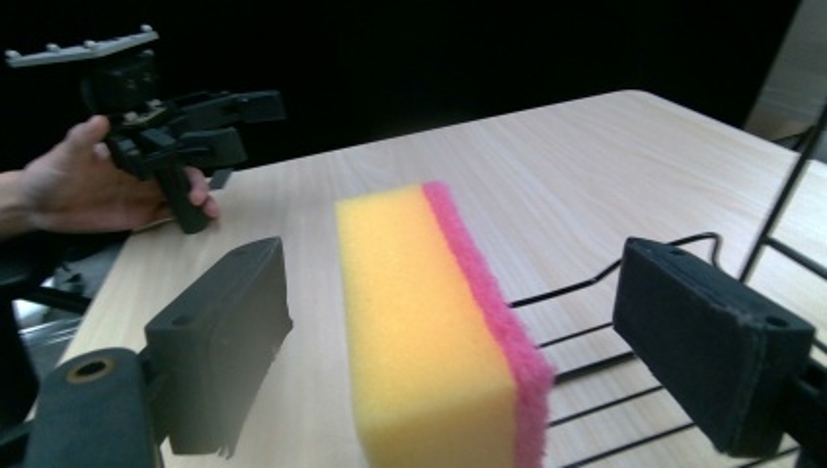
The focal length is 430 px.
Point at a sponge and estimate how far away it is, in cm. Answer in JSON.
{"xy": [451, 375], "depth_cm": 6.6}
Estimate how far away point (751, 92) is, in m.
0.990
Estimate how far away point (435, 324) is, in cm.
7.4
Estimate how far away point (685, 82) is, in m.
1.006
